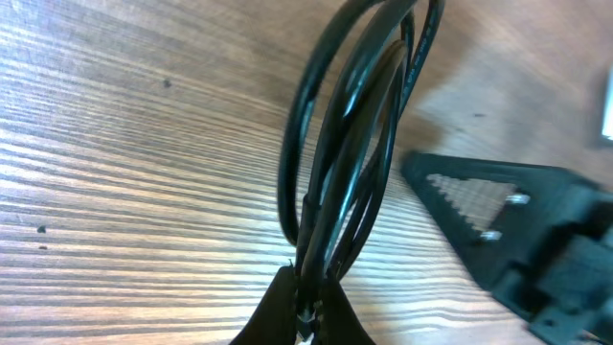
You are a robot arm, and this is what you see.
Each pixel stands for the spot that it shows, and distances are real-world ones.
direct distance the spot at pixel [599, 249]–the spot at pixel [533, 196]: 2.9 centimetres.
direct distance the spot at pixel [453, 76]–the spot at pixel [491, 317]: 35.3 centimetres.
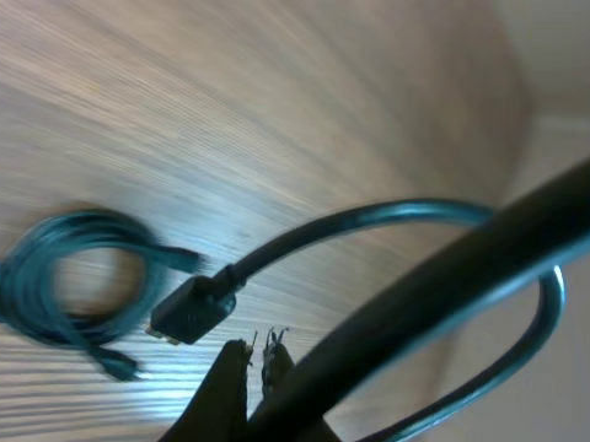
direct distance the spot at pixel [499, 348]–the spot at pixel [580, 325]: 13.6 centimetres.
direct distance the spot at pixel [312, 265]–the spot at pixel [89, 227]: 25.0 centimetres.
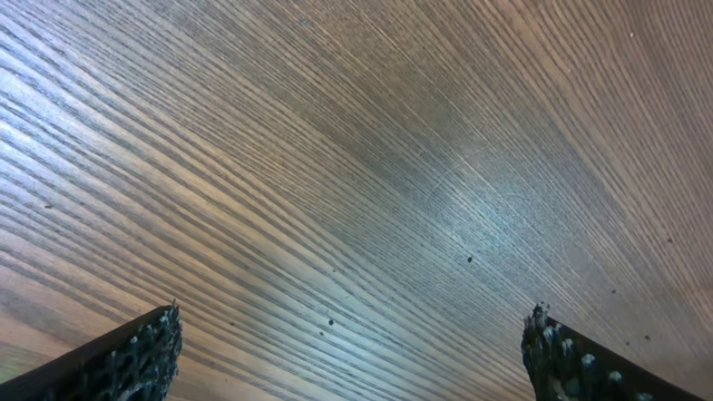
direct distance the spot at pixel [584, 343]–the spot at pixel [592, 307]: 23.2 centimetres.
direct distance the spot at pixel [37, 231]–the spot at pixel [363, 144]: 15.2 centimetres.
